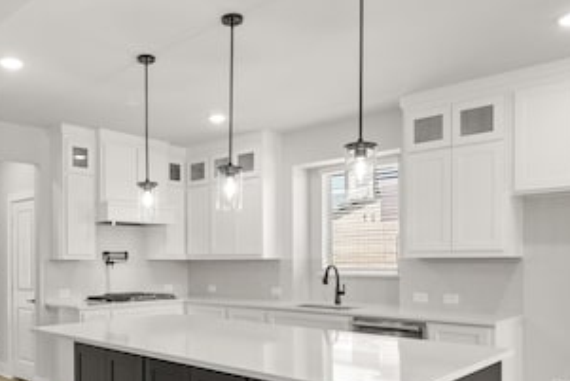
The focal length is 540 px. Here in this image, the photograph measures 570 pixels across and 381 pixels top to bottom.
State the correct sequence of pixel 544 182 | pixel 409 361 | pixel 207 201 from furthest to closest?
pixel 207 201 > pixel 544 182 > pixel 409 361

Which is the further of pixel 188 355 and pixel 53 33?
pixel 53 33

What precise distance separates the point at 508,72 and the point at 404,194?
1.16 metres

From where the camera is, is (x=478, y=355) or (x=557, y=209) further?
(x=557, y=209)

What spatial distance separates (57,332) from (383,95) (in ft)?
10.6

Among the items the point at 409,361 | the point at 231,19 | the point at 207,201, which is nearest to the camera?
the point at 409,361

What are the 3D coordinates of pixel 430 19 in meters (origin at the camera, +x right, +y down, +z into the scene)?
(0.80, -0.94, 3.40)

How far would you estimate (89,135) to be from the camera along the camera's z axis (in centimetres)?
539

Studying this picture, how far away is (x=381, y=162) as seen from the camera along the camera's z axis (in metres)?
5.39

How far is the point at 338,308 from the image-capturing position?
502 centimetres

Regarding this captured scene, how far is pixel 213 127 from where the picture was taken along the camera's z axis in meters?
5.63

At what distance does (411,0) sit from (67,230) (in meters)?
3.65

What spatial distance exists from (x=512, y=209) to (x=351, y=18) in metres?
2.05

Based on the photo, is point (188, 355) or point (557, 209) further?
point (557, 209)

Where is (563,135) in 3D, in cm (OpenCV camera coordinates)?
(189, -34, 417)

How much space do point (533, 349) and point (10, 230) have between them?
17.7 ft

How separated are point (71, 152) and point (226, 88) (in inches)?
74.8

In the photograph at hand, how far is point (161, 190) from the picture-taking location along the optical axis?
5.99 m

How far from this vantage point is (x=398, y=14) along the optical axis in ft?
10.8

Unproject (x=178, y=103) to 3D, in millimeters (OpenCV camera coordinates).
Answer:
(-944, -743, 4727)

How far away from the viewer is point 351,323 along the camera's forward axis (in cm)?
449

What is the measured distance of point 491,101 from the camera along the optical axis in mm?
4457

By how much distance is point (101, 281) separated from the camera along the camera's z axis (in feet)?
18.2
